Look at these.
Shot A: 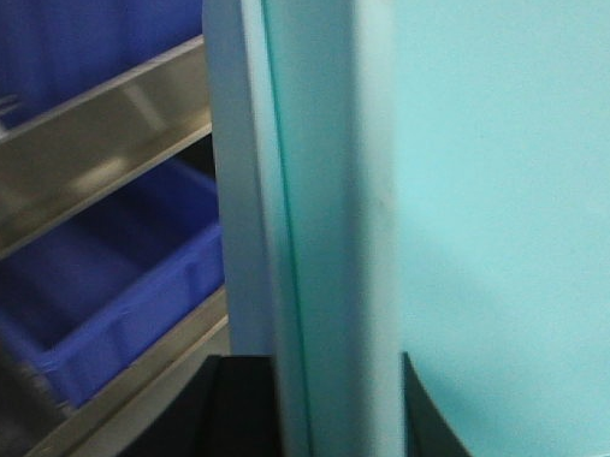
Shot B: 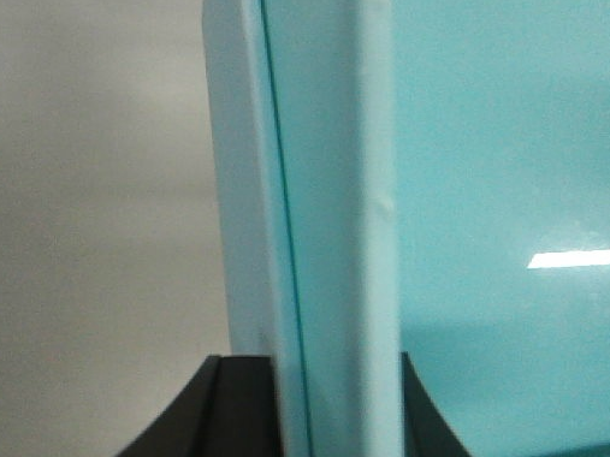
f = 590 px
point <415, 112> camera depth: 15.6 cm
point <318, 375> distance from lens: 8.3 cm
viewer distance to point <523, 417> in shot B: 17.0 cm
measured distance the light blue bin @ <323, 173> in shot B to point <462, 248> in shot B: 8.9 cm
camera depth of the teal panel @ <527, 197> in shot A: 17.8 cm
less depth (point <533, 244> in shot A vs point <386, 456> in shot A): Point <386, 456> in shot A
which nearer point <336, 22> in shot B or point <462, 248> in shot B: Point <336, 22> in shot B
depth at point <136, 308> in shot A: 80.0 cm
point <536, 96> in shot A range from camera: 17.2 cm
